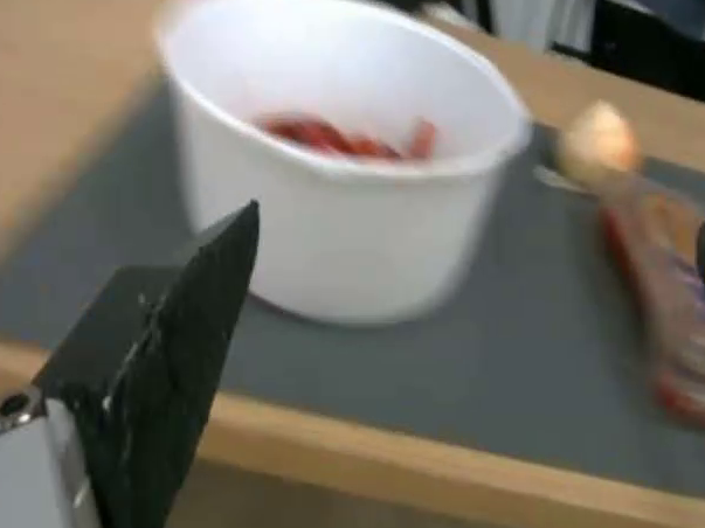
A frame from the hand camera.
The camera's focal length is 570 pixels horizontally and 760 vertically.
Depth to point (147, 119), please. About 47.0 cm.
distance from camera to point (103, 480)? About 7.8 cm.
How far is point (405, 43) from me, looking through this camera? About 45.7 cm.
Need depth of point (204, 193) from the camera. About 33.7 cm.
